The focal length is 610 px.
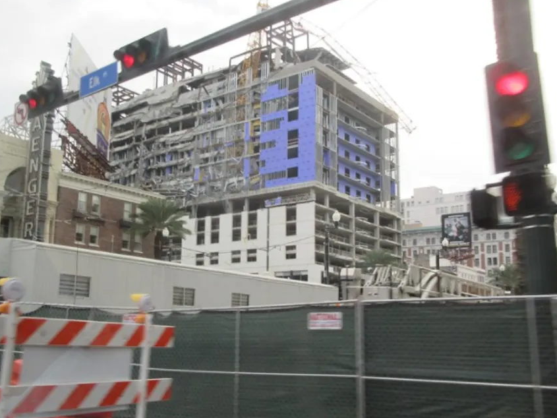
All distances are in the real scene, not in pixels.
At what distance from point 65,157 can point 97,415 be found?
7220cm

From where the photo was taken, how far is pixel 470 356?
7.11 m

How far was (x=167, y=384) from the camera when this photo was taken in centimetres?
600

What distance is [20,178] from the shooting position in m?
47.6

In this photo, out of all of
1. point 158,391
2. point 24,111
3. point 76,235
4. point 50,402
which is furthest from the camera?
point 76,235

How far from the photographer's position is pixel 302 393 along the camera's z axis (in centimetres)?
846

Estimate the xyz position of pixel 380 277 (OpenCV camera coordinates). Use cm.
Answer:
(356, 241, 2163)

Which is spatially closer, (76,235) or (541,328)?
(541,328)

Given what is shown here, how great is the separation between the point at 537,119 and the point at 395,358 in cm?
334

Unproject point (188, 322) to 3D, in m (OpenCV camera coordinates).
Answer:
(-1.48, 1.87, 10.04)

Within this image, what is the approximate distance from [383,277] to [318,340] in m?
13.3

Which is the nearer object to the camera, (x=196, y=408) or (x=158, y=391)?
(x=158, y=391)

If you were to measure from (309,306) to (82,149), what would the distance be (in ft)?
220

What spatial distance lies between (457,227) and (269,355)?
41096mm

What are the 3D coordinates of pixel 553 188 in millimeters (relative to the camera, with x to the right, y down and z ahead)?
(2682, -195, 6146)

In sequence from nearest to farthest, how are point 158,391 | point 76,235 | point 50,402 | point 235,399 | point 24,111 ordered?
point 50,402 < point 158,391 < point 235,399 < point 24,111 < point 76,235

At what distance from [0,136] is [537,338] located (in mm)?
46931

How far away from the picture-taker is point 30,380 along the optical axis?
4.90 m

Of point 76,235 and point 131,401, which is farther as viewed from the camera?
point 76,235

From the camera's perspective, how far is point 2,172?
46.6 m

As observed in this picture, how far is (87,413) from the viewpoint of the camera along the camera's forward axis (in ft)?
17.8

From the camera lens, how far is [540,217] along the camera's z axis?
610 centimetres

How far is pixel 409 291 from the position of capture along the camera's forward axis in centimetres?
1978
